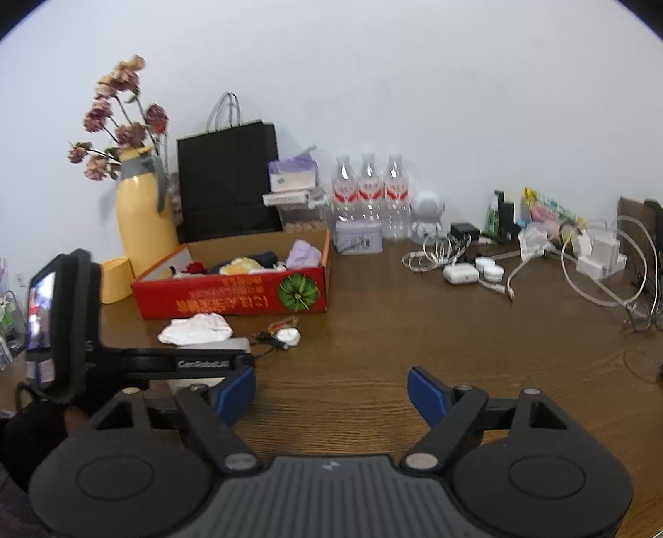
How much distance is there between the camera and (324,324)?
0.414m

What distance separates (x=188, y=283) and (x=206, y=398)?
14.85 inches

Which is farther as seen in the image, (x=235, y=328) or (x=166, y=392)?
(x=235, y=328)

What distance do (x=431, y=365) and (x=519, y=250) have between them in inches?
19.37

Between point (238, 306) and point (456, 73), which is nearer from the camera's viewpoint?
point (238, 306)

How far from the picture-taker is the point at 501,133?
2.059ft

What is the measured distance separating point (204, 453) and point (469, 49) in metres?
0.902

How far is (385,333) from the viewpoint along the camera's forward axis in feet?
1.251

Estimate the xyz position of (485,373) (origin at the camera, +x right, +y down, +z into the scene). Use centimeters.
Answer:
(16.4, 8.2, 29.3)

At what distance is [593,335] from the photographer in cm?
31.4

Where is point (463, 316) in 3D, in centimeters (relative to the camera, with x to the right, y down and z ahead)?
(18.2, 2.8, 40.0)

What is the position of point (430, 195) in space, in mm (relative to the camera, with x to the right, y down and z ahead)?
(233, -241, 677)

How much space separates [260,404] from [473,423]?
0.249 m

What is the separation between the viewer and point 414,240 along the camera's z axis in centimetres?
73.7

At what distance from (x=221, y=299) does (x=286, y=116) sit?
516 mm

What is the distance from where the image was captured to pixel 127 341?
0.397m

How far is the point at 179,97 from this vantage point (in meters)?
0.651

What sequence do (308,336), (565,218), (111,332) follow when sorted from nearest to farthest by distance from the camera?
(308,336)
(111,332)
(565,218)

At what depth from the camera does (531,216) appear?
25.61 inches

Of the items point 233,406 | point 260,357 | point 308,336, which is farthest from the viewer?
point 308,336

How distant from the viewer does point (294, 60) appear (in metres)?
0.600

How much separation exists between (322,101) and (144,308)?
61.0 centimetres

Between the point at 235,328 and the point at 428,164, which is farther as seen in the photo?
the point at 428,164
